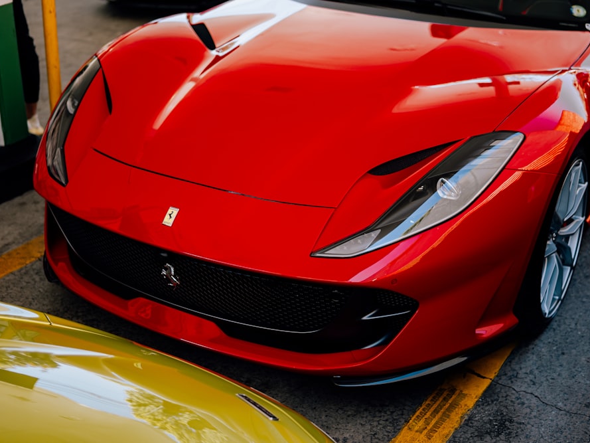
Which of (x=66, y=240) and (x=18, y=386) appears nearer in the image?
(x=18, y=386)

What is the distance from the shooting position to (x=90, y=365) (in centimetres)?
165

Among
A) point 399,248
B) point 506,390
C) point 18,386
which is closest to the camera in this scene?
point 18,386

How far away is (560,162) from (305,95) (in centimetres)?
86

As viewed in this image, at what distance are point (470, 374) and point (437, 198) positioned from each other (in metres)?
0.77

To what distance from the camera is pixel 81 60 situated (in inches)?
234

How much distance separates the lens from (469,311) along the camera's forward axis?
7.53ft

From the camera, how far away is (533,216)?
234 cm

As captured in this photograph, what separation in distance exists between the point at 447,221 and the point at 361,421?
0.73 metres

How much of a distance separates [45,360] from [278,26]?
186 centimetres

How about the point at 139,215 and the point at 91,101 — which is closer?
the point at 139,215

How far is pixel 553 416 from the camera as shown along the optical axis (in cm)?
246

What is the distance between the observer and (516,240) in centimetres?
231

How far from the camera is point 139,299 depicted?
246cm

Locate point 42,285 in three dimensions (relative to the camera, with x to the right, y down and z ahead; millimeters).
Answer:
(-1031, 260, 3129)

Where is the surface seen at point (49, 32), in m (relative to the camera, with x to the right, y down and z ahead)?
(-1.24, -0.95, 3.86)

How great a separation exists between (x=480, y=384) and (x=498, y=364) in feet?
0.46

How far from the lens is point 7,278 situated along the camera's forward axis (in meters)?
3.19

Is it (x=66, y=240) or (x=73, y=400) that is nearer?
(x=73, y=400)

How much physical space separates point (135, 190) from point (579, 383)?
1.63 meters

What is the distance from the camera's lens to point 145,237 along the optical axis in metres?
2.27

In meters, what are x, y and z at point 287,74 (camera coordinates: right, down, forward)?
(-0.03, -0.52, 2.68)

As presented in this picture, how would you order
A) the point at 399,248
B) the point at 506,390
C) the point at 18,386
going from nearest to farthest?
the point at 18,386
the point at 399,248
the point at 506,390
